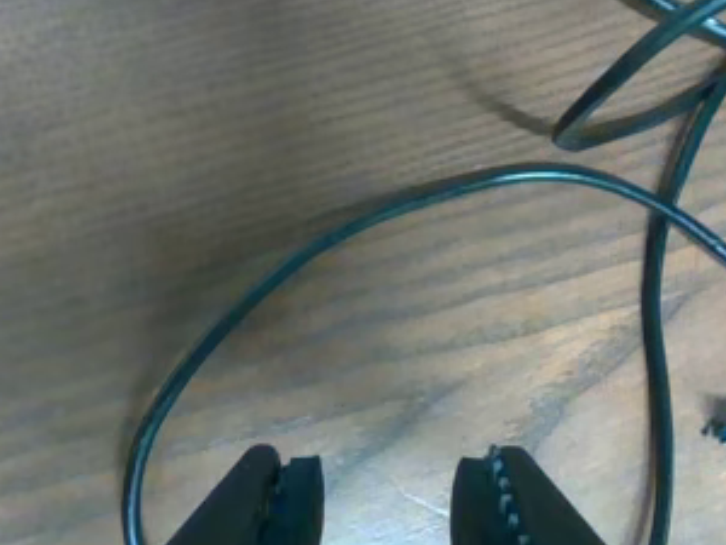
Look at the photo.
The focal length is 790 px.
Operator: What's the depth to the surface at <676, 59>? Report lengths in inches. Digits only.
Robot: 9.8
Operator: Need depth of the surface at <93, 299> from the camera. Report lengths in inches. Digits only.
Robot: 8.4
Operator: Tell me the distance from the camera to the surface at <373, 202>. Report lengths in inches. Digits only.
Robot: 9.0
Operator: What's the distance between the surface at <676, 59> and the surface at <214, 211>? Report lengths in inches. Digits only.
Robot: 6.1
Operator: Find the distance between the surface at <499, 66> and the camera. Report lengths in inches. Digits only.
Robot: 9.5
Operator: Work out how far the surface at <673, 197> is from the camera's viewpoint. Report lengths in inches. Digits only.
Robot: 9.3
